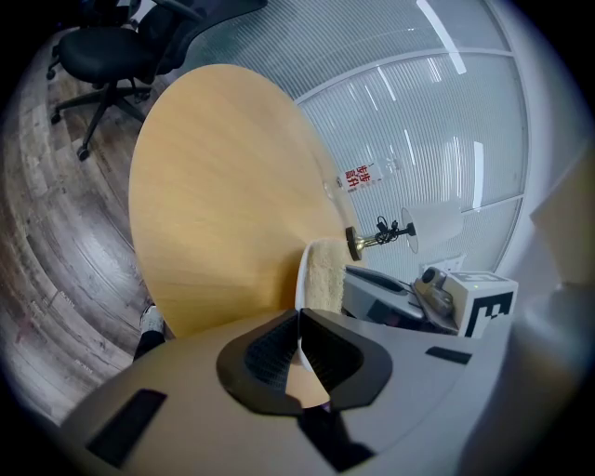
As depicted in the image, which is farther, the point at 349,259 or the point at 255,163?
the point at 349,259

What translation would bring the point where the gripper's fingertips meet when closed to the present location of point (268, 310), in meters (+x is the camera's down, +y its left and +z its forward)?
(0.014, 0.035, 0.012)

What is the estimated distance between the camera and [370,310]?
11.0 centimetres

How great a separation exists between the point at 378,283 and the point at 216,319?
0.168m

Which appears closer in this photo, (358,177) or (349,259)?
(358,177)

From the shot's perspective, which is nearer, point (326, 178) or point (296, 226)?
point (296, 226)

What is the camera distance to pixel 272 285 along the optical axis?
0.446 feet

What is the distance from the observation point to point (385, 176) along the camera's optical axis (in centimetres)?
31.5

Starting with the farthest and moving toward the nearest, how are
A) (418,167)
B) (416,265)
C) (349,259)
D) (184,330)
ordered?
(416,265), (418,167), (349,259), (184,330)

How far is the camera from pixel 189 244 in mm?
80

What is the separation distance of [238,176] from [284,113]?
0.312m

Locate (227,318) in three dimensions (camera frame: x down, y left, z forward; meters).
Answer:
(0.058, 0.050, 0.088)

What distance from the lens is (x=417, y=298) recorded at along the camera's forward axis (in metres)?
0.113

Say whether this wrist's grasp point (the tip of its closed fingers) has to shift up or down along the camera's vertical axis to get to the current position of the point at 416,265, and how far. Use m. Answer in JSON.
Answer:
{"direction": "down", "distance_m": 0.208}

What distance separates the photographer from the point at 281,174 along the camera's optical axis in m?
0.206

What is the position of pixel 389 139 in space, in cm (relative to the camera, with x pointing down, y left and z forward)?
(-59.1, -54.8, 64.3)

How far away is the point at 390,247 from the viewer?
3.650ft

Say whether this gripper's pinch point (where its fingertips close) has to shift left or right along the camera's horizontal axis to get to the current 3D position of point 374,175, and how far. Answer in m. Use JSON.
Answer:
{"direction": "right", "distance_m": 0.192}

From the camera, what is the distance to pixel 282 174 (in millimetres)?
209

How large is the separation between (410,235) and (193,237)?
560 mm

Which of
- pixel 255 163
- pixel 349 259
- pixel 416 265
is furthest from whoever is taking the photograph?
pixel 416 265

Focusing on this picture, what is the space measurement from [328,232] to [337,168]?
0.691 meters

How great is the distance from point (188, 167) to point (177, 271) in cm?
7.9

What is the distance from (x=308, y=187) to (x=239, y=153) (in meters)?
0.172

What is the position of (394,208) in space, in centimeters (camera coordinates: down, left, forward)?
(-22.0, -70.6, 88.4)

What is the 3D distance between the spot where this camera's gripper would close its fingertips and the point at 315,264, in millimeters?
36

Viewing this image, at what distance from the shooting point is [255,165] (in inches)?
6.19
